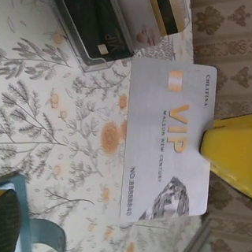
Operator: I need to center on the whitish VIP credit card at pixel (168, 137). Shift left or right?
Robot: Going by the photo, right.
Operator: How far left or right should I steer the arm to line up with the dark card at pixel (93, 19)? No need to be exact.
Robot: Should be 4 cm left.
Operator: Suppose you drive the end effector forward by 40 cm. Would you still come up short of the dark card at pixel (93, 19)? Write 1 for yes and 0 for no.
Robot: 0
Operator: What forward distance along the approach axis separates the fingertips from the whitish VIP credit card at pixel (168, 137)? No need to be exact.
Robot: 7 cm ahead.
